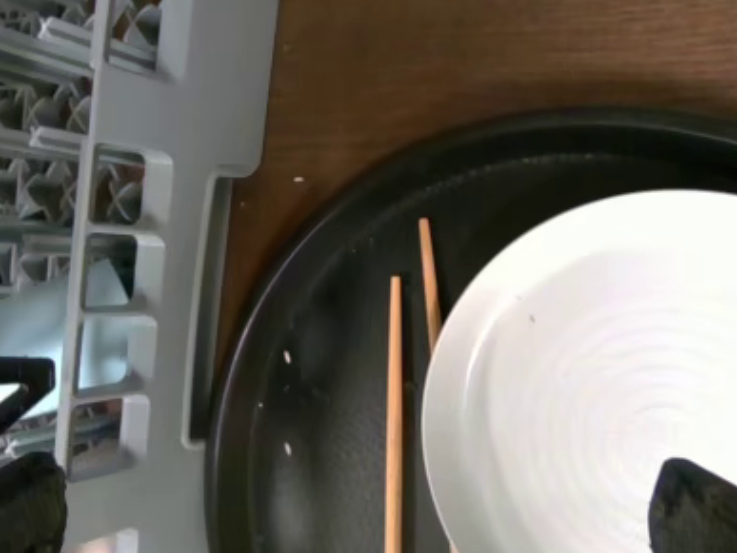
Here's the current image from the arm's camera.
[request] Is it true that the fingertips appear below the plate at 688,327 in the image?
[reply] yes
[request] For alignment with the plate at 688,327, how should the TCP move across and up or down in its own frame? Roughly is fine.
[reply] right 0.12 m, then down 0.05 m
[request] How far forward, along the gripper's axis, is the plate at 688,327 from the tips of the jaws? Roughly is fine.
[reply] around 0.13 m
